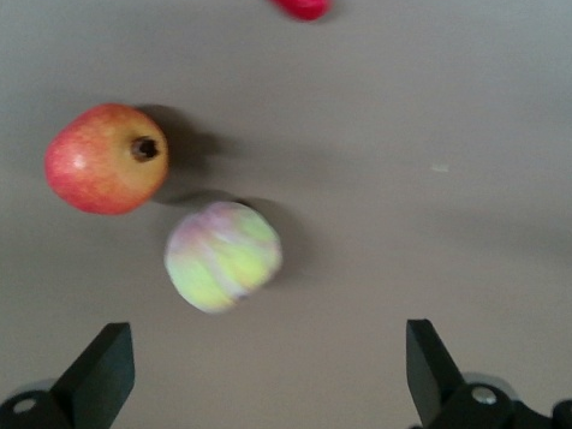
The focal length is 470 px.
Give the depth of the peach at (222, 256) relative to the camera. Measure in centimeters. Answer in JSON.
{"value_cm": 30.4}
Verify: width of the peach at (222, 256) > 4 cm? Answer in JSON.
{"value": true}
